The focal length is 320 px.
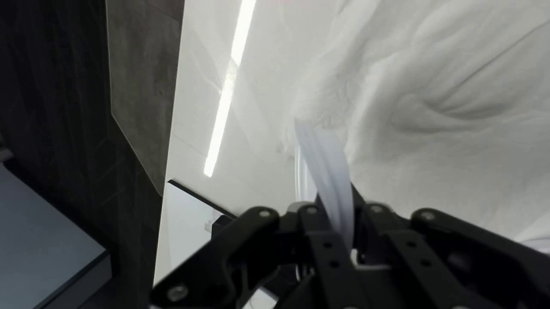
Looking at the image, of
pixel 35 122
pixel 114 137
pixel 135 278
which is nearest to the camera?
pixel 114 137

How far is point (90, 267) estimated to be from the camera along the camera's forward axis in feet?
7.65

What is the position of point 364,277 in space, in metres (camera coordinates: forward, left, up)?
(0.090, -0.025, -0.034)

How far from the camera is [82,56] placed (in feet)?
4.83

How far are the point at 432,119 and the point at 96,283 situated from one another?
116.86 inches

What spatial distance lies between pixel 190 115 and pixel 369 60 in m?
0.18

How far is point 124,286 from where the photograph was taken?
2.92 m

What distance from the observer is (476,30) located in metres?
0.16

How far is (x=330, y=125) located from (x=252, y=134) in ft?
0.25

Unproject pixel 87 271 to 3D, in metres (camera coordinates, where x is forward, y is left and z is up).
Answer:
(2.312, 1.394, -0.842)

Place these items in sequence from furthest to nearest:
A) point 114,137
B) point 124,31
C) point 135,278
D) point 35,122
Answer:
point 135,278
point 35,122
point 114,137
point 124,31

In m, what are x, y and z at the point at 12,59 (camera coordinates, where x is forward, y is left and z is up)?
(1.816, 1.524, 0.556)

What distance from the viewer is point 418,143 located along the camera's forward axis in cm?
20.9

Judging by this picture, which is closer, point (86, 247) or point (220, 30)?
point (220, 30)

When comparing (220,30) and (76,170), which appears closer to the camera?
(220,30)

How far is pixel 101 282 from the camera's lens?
258.5 cm

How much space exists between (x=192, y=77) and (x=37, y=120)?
232.1 cm

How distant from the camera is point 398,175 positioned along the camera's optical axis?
0.23 meters

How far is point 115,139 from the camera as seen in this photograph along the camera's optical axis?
1693 mm

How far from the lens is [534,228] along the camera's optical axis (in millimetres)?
201

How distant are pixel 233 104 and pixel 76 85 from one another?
1711 mm

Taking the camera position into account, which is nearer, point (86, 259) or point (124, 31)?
point (124, 31)

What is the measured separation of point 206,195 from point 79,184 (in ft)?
7.55
